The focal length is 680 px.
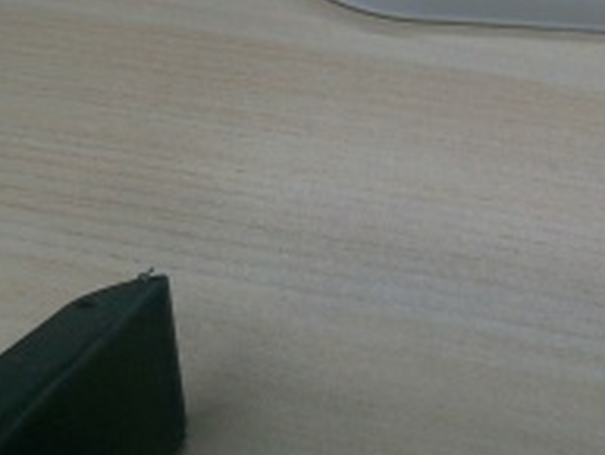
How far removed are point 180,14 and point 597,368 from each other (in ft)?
0.345

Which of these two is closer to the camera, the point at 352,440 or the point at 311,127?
the point at 352,440

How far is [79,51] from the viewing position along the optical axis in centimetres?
14.3

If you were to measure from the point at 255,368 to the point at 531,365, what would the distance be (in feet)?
0.135

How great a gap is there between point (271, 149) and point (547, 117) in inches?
1.96

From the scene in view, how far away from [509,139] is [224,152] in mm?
50

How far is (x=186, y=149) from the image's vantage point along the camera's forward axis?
0.127 m

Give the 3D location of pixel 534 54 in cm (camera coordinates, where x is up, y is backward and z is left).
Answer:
(3.3, -12.6, -4.4)

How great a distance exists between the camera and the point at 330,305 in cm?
10.7

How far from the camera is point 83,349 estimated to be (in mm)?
70

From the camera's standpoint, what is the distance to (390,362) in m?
0.100

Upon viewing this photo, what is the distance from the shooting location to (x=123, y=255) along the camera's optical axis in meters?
0.118

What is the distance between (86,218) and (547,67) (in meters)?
0.086

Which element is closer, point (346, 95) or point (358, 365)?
point (358, 365)

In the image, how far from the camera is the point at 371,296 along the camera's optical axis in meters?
0.106

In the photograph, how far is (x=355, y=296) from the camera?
107 mm

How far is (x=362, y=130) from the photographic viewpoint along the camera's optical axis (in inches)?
4.84

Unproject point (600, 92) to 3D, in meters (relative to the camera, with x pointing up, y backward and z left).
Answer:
(0.025, -0.119, -0.055)

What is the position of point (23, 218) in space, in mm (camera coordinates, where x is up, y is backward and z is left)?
(1, -125, 45)

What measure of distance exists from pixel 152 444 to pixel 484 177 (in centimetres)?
6.7
